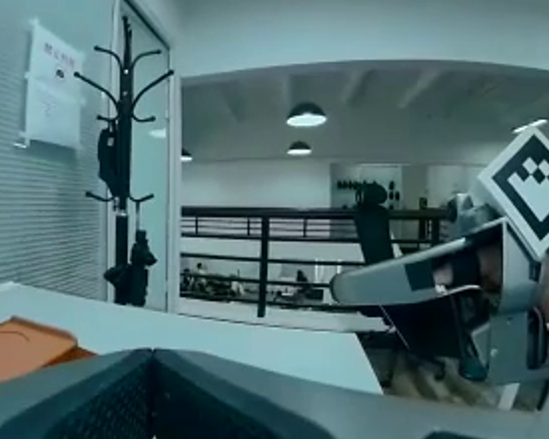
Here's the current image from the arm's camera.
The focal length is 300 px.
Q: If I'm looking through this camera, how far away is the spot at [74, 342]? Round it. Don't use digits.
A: thirty-five centimetres
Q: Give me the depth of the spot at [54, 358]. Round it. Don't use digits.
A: thirty centimetres
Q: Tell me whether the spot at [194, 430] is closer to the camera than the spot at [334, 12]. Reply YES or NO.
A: YES
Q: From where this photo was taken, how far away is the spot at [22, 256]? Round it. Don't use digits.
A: seventy-eight centimetres
